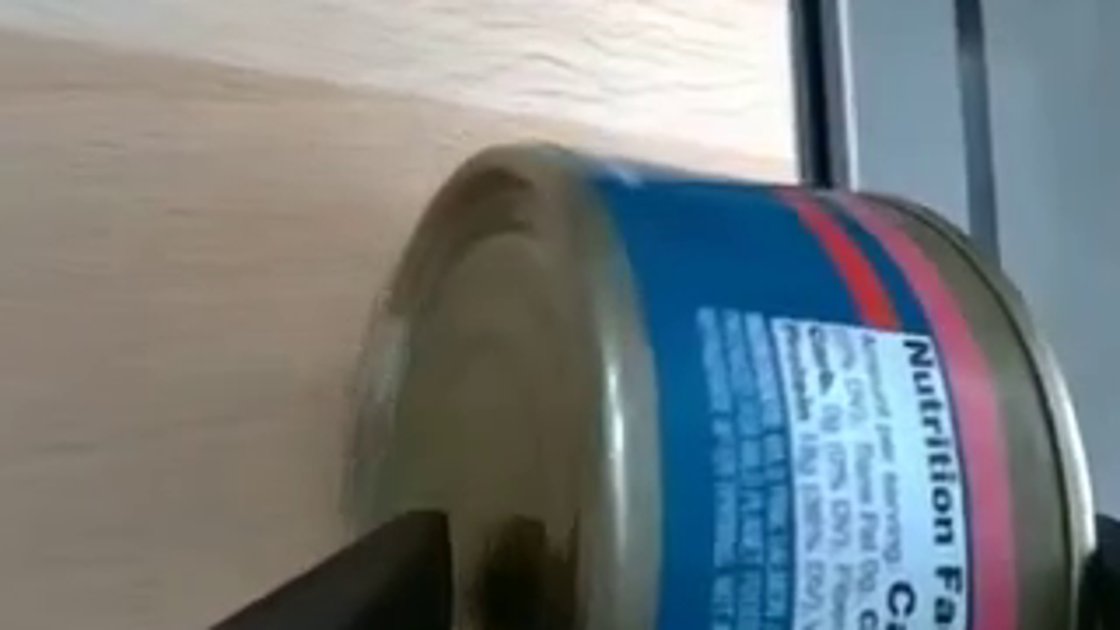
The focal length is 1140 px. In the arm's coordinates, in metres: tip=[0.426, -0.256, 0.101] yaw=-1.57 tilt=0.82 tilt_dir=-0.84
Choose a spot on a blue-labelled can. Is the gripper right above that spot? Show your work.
Blue-labelled can: pixel (806, 572)
Spot straight below the gripper: (756, 560)
Offset right in the picture: about -0.015 m, ignoring height (the point only appears right of the landing spot because of the viewpoint)
Offset up in the picture: about 0.000 m
Picture right, in the arm's axes = (cos(yaw), sin(yaw)) = (cos(-1.57), sin(-1.57)) = (0.001, -1.000)
Picture up, in the arm's axes = (-sin(yaw), cos(yaw)) = (1.000, 0.001)
Move = offset right * picture right + offset up * picture up = -0.015 * (0.001, -1.000) + 0.000 * (1.000, 0.001) = (0.000, 0.015) m
Target = tip + move = (0.426, -0.256) + (0.000, 0.015) = (0.426, -0.241) m
Length of the move = sqrt(0.000^2 + 0.015^2) = 0.015 m
Lined up (within 0.02 m)? 0.015 < 0.02, so yes
